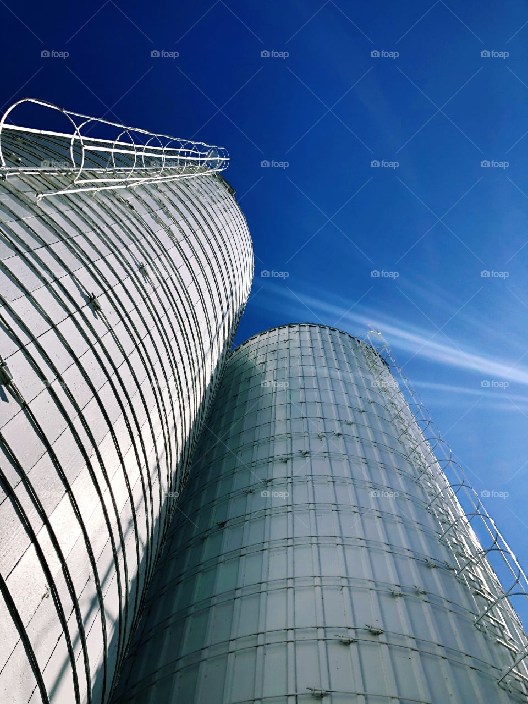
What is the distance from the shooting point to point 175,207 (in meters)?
25.3

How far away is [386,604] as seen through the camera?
46.1 ft

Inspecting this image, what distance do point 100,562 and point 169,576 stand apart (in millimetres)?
7615

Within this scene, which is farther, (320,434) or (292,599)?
(320,434)

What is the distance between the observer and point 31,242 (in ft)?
40.4

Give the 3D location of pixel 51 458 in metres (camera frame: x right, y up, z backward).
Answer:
(-4.63, -2.33, -9.93)

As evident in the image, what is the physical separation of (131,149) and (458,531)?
30.9m

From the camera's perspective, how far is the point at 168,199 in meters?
25.2

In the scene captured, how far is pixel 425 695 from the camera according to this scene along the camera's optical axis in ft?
37.9

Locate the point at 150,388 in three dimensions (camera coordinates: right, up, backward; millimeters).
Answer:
(-3926, -1264, -15773)

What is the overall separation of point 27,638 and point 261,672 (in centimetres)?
665

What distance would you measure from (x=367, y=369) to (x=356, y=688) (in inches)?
851

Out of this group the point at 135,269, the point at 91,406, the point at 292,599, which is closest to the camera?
the point at 91,406

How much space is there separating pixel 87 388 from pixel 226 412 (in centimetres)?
1629

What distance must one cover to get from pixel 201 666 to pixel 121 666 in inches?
95.3

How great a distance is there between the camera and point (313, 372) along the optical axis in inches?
1126

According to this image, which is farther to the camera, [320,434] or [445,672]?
[320,434]

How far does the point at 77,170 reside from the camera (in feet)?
61.0

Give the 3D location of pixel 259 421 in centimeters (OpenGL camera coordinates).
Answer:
(-22, -379, -2489)

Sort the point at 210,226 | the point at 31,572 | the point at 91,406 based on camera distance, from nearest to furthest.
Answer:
1. the point at 31,572
2. the point at 91,406
3. the point at 210,226

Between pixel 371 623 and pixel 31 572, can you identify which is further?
pixel 371 623

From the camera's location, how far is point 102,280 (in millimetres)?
14898

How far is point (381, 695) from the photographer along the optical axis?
11453 millimetres
